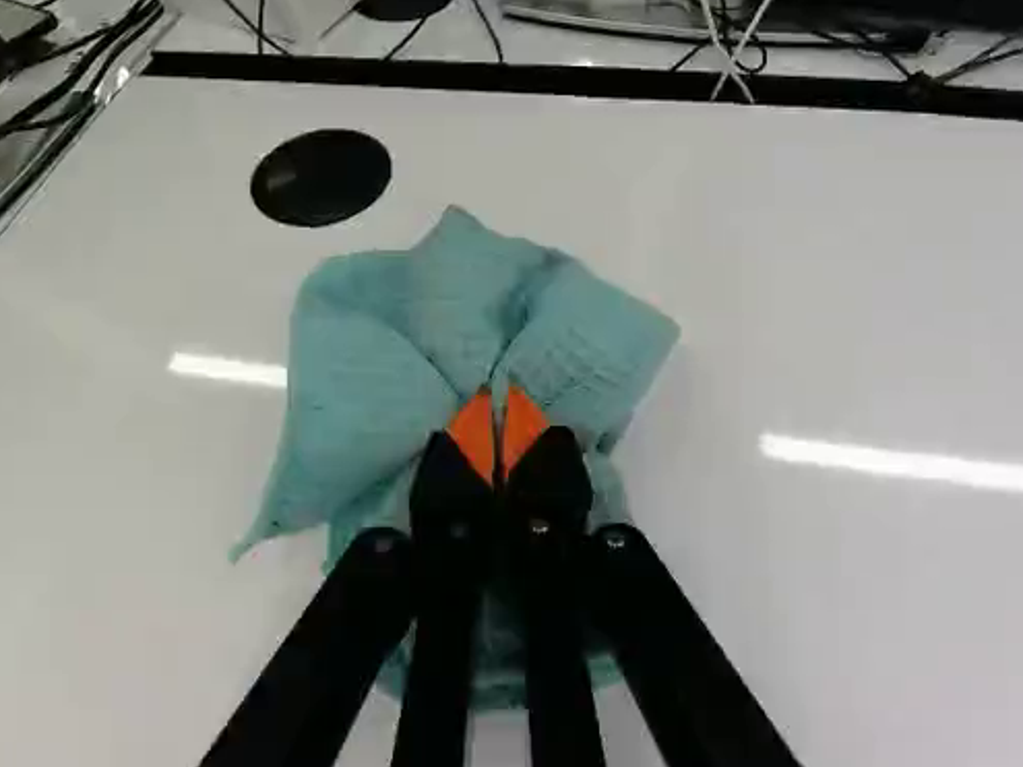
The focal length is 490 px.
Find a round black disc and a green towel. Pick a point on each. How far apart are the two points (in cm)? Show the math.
Round black disc: pixel (323, 178), depth ≈ 30.6 cm
Green towel: pixel (370, 373), depth ≈ 20.0 cm
Offset across the image ≈ 12.6 cm
Depth offset = 30.6 − 20.0 = 10.6 cm
Distance = √(offset across the image² + depth offset²) = √(12.6² + 10.6²) = 16.5 cm
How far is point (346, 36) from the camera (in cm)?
38.2
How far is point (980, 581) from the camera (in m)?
0.183
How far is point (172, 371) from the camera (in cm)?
24.0
